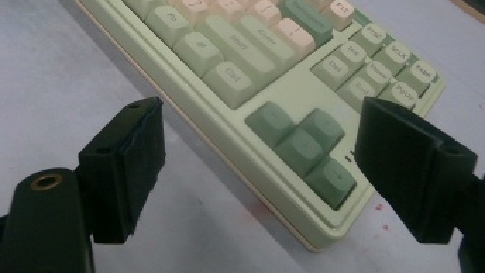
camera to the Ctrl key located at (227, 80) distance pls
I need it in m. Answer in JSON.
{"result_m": 0.149}
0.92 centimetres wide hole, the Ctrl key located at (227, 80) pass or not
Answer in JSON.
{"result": false}
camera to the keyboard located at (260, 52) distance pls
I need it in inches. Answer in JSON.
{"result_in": 6.5}
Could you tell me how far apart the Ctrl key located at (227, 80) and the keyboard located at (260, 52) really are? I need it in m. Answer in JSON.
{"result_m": 0.028}
